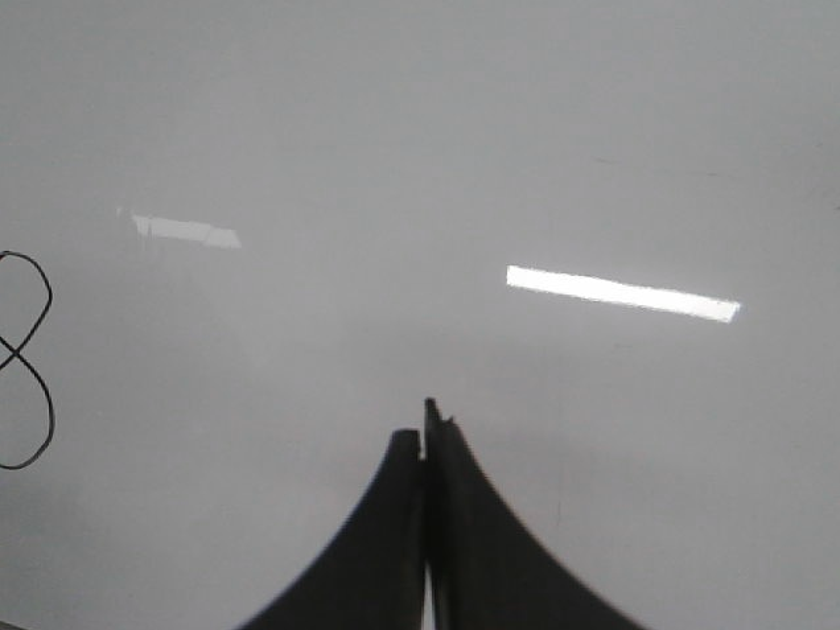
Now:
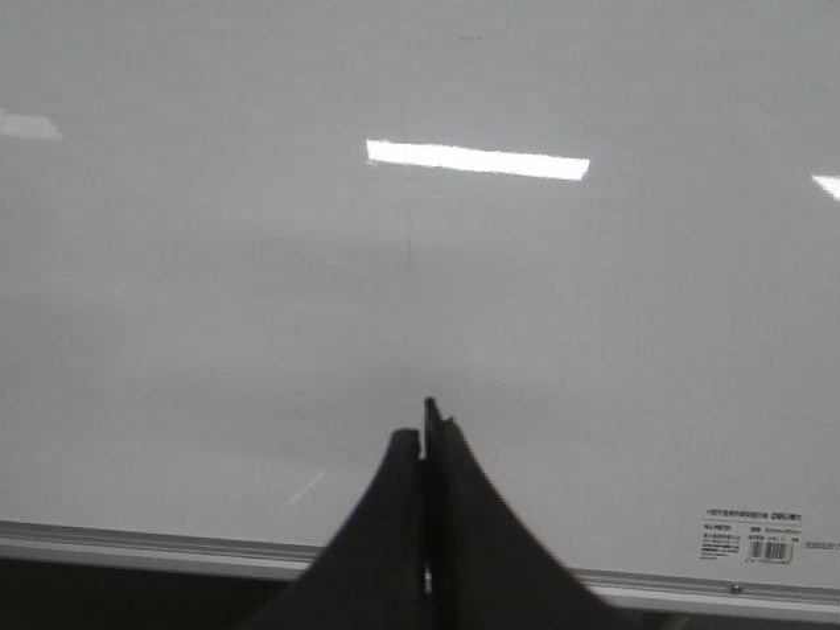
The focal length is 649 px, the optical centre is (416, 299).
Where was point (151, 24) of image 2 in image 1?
[372, 316]
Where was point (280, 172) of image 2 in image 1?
hidden
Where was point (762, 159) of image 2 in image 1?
out of view
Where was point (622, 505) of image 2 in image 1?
out of view
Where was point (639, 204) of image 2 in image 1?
[771, 503]
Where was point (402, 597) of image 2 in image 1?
on the gripper
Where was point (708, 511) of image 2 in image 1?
out of view
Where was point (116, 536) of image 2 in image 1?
out of view
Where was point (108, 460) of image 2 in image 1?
out of view
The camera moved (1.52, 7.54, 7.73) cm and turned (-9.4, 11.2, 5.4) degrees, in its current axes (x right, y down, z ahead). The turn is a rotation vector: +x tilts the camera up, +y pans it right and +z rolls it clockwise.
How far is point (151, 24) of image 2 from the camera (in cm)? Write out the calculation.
Same point in image 1: (372, 316)
Lens distortion: small
Without the rotation = (372, 316) rotated by (9.4, -11.2, -5.4) degrees = (237, 218)
Shift in y = 218 - 24 = 194 px
Pixels from centre = 218 - 299 = -81 px
Depth = (focal length × move down - pixels from centre × move ahead) / shift = (649 × 7.54 - (-81) × 7.73) / 194 = (4893.46 - (-626.13)) / 194 = 5519.59 / 194 = 28.5 cm
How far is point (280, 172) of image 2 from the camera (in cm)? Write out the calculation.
Same point in image 1: hidden, so can't triangulate
Depth by eye ≈ 29.6 cm
